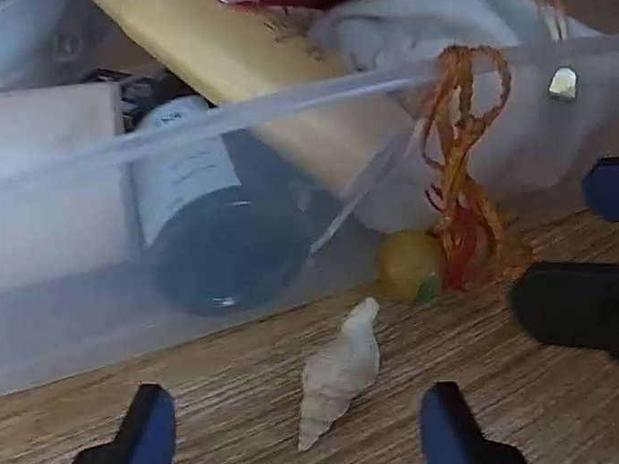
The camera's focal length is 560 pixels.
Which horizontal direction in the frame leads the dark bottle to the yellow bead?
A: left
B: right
B
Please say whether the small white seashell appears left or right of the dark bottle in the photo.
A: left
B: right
B
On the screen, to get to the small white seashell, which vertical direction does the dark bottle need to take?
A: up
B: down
B
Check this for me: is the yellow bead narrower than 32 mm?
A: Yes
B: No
A
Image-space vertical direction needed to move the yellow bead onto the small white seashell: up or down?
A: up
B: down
B
